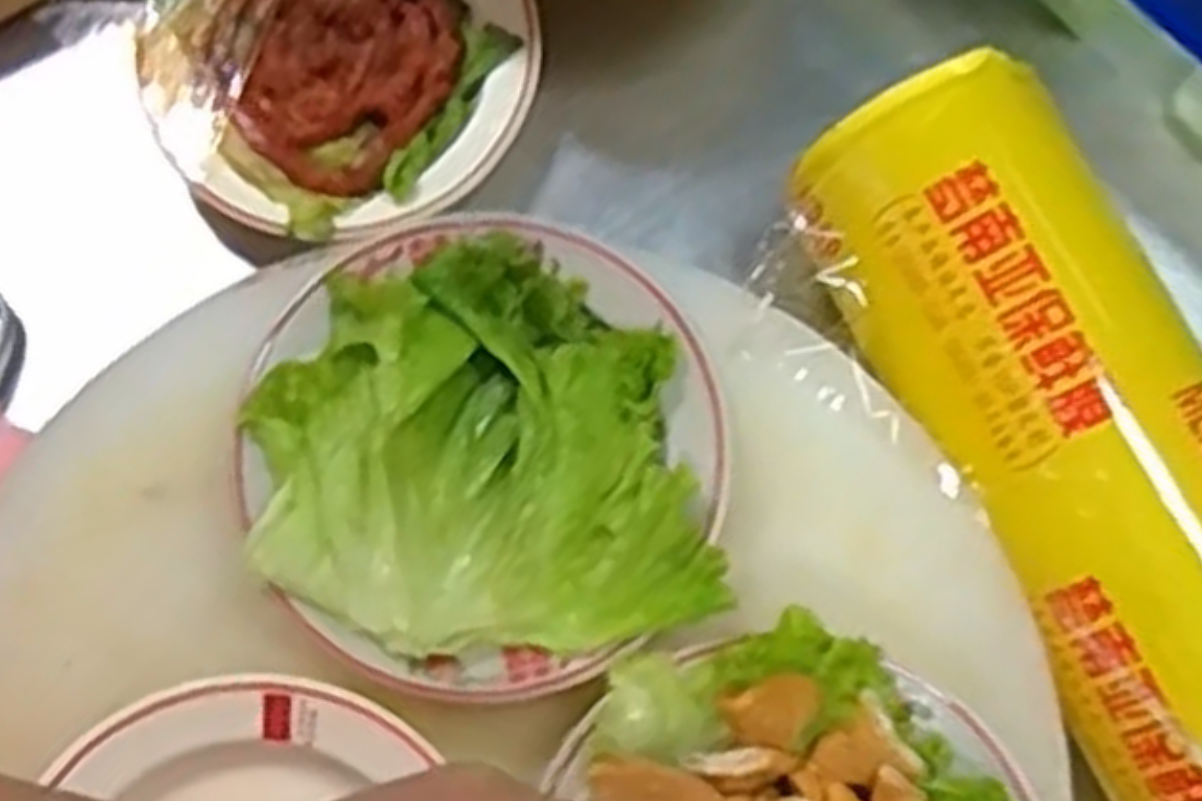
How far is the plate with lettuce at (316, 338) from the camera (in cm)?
46.2
